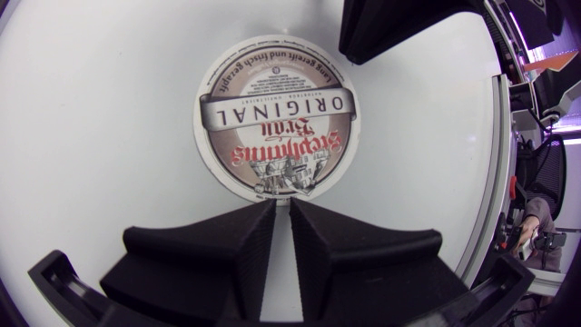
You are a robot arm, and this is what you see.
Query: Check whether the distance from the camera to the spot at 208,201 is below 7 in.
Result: Yes.
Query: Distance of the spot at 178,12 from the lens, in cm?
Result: Approximately 10.5 cm.
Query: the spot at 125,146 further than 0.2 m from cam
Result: No.
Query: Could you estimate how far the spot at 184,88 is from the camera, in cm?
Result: Approximately 10.6 cm.
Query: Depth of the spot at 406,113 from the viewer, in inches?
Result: Approximately 5.6 in.
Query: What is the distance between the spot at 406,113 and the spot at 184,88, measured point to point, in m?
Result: Approximately 0.161 m.
